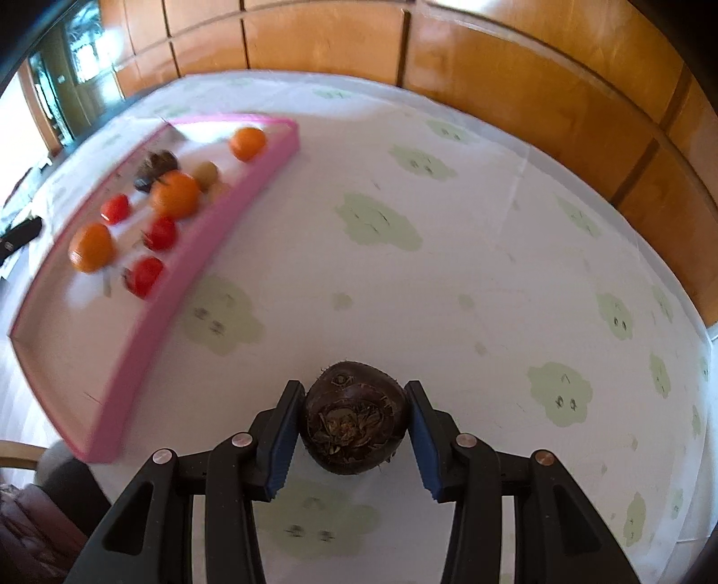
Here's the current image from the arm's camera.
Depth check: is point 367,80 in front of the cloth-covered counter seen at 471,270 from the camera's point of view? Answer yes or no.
no
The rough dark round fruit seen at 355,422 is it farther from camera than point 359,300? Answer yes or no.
no
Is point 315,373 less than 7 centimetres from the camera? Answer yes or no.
no
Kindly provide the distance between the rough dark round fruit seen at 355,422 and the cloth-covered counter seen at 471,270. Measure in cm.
13.4 centimetres
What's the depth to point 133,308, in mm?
It's 144 millimetres away.
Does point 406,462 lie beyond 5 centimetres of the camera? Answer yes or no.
yes
